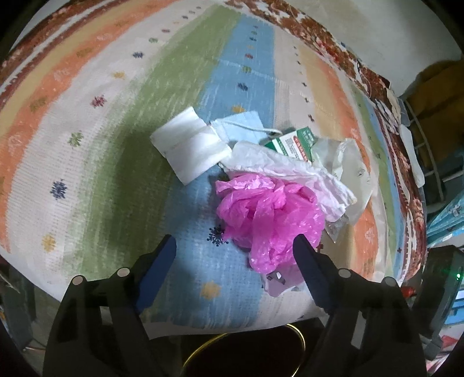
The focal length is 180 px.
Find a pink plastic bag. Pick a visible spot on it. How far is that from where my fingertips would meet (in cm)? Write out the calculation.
Where the fingertips would meet: at (234, 238), depth ~ 13.1 cm
Pink plastic bag: at (263, 211), depth ~ 14.7 cm
Forward = object depth - fingertip depth = 14.7 - 13.1 = 1.6 cm
Right of the fingertips ~ 2.4 cm
Down from the fingertips ~ -1.9 cm
Straight-line distance = sqrt(forward**2 + right**2 + down**2) = sqrt(1.6**2 + 2.4**2 + (-1.9)**2) = 3.5 cm
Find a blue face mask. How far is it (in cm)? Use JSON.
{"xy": [244, 126], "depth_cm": 21.1}
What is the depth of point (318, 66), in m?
0.444
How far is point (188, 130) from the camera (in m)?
0.183
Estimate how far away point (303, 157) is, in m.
0.214
